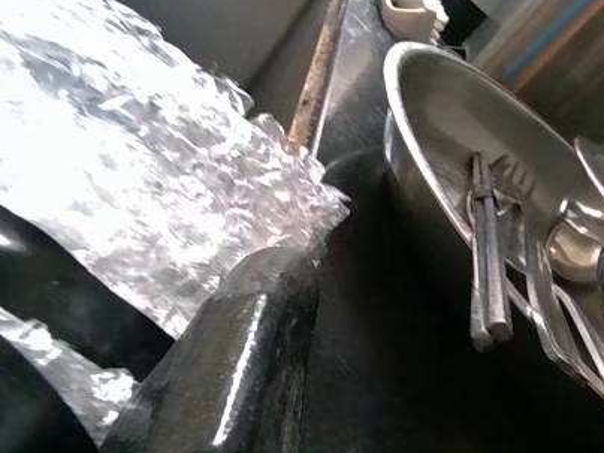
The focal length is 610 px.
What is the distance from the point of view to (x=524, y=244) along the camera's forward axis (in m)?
0.19

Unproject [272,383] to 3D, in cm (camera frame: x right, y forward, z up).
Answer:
(-0.3, 6.6, -1.7)

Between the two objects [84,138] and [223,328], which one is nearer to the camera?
[223,328]

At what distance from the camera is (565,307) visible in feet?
0.55

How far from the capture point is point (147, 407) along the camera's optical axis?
0.06 m

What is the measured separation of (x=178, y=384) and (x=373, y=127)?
172 millimetres

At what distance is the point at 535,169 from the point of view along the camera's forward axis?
0.26 metres

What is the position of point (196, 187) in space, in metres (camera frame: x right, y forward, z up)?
(-0.019, 0.110, 0.007)

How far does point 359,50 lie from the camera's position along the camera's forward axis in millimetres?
278

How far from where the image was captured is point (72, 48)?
10.4 centimetres

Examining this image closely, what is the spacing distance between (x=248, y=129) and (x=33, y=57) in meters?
0.04

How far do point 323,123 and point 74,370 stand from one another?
14.4cm

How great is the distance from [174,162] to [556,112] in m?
0.28

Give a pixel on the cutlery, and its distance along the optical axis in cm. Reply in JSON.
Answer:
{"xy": [486, 265], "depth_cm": 12.6}

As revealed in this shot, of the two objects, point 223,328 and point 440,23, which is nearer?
point 223,328

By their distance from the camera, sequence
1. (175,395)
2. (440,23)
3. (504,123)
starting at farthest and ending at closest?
1. (440,23)
2. (504,123)
3. (175,395)

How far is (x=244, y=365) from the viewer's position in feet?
0.21

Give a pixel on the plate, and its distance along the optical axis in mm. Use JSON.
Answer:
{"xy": [441, 123], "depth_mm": 236}

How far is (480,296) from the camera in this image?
114 millimetres
